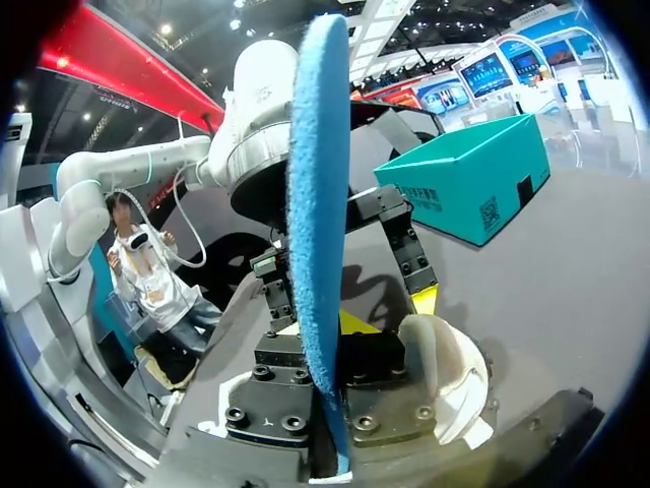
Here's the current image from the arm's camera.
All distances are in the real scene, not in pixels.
est. distance pixel (x=193, y=271) to pixel (x=448, y=106):
7.36 m
pixel (x=193, y=271) camera depth:
2.36 m
camera range to pixel (x=380, y=141):
2.44 m
which nearer pixel (x=229, y=328) vs pixel (x=448, y=106):
pixel (x=229, y=328)
Euclidean distance pixel (x=229, y=328) to pixel (x=183, y=200):
2.62 m
pixel (x=177, y=383) vs pixel (x=183, y=200) nearer:
pixel (x=177, y=383)
